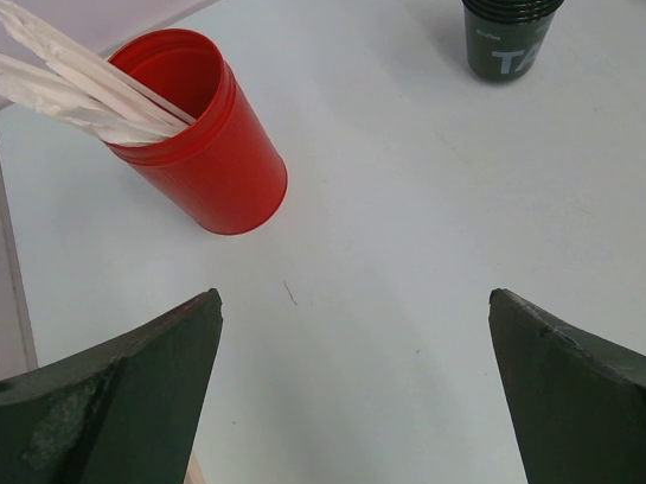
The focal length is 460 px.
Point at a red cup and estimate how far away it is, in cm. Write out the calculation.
Position in the image: (221, 170)
Edges: (132, 42), (240, 233)
Size in pixels = sqrt((240 - 132)^2 + (233 - 42)^2) = 219 px
Real size: about 17.9 cm
Distance from the camera = focal length * real size / size in pixels = 460 * 17.9 / 219 = 37.6 cm
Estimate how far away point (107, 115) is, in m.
0.31
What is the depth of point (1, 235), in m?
0.49
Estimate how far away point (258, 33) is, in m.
0.54
